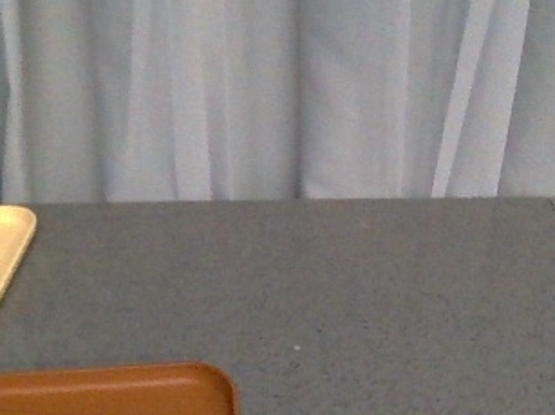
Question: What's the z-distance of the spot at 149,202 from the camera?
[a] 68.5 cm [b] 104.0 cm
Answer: a

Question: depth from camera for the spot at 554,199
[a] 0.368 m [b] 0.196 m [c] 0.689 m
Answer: c

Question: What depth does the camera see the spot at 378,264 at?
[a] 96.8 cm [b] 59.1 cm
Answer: b

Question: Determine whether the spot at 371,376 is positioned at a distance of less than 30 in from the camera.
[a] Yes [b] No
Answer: a

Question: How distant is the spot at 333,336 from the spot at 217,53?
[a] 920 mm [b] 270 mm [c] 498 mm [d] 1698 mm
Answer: b

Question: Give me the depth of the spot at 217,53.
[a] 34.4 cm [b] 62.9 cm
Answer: b

